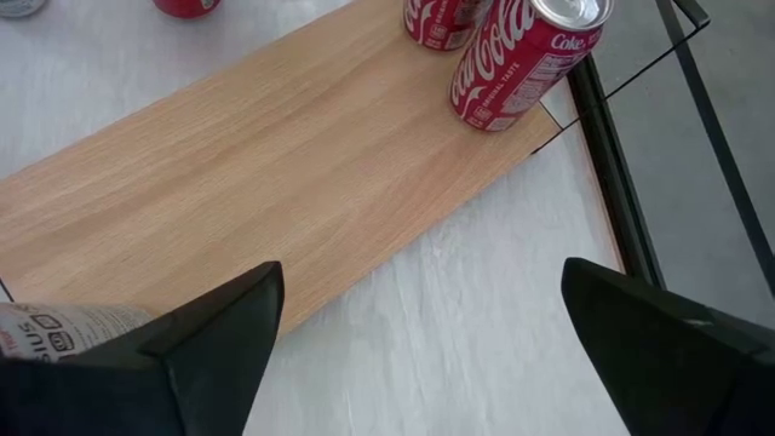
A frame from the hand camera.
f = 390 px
Q: To approach the lid from its side facing away from the gripper, should you come in from the left or right, in the camera's view?
A: right
Q: Suppose someone pokes the lid so it slides left in the picture; does it go away from the centre or toward the centre of the frame?
A: toward the centre
